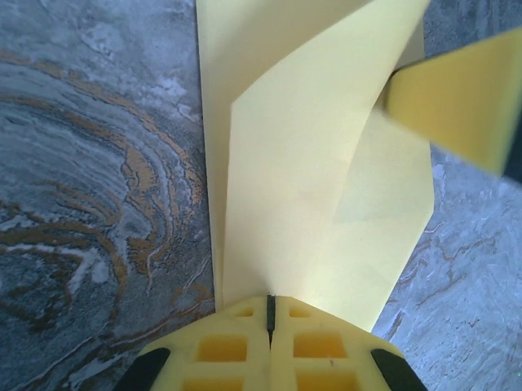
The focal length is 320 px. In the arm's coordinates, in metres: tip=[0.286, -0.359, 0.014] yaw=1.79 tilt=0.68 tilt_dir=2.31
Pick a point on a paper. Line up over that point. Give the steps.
Paper: at (296, 71)
Spot straight below the gripper: (264, 312)
Offset right in the image ≈ 0.007 m
Offset up in the image ≈ 0.069 m
Image right, in the arm's axes = (cos(yaw), sin(yaw)) = (cos(1.79), sin(1.79)) = (-0.217, 0.976)
Image up, in the arm's axes = (-sin(yaw), cos(yaw)) = (-0.976, -0.217)
Move = offset right × image right + offset up × image up = 0.007 × (-0.217, 0.976) + 0.069 × (-0.976, -0.217) = (-0.069, -0.008) m
New position = tip + move = (0.286, -0.359) + (-0.069, -0.008) = (0.217, -0.367) m
Length of the move = √((-0.069)² + (-0.008)²) = 0.069 m
Lined up already (within 0.02 m)? 0.069 ≥ 0.02, so no
